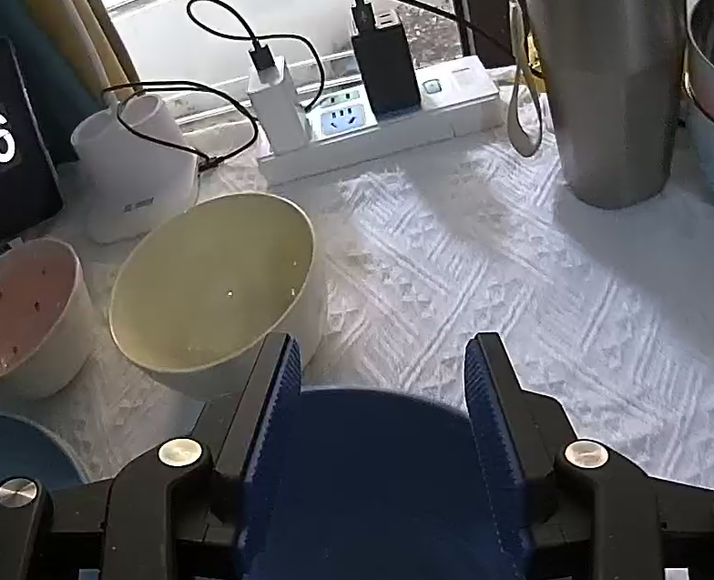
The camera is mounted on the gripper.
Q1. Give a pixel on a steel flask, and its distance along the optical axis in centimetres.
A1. (604,77), 23.9 cm

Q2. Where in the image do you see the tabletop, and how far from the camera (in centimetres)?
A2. (617,323), 25.9 cm

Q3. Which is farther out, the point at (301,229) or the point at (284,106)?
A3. the point at (284,106)

